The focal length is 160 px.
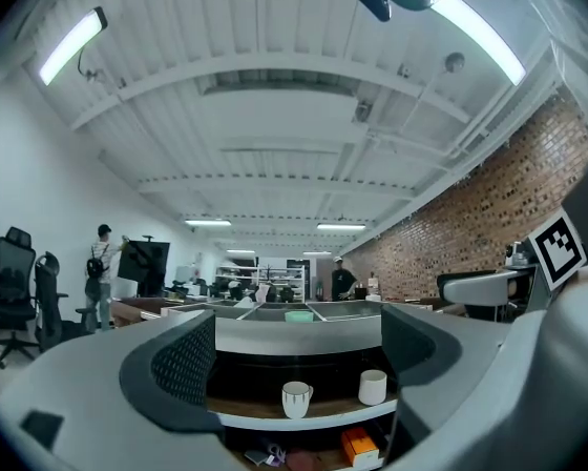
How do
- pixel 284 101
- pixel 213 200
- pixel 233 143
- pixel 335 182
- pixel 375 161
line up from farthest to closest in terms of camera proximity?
1. pixel 213 200
2. pixel 335 182
3. pixel 375 161
4. pixel 233 143
5. pixel 284 101

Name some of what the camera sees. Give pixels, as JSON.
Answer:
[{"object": "orange box", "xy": [359, 445]}, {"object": "white mug", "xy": [296, 397]}, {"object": "plain cup", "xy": [373, 387]}]

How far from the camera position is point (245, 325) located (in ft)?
1.128

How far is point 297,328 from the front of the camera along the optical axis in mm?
346

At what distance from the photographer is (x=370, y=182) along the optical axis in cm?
267.1

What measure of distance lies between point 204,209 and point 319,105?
3657 mm

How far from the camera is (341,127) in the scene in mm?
1325

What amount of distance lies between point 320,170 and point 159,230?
12.886ft

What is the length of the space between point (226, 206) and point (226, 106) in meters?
2.809

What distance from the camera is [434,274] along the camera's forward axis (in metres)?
2.170

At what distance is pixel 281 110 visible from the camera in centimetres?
119.1

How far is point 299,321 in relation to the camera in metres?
0.353

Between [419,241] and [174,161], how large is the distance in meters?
4.629

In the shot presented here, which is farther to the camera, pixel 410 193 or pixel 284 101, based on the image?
pixel 410 193

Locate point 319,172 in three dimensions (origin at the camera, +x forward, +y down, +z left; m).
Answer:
(2.517, -1.049, -0.425)

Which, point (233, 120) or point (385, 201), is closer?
point (233, 120)

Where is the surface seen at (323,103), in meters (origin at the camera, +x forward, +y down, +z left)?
(1.106, -1.135, -0.246)

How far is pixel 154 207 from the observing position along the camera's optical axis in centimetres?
305.5
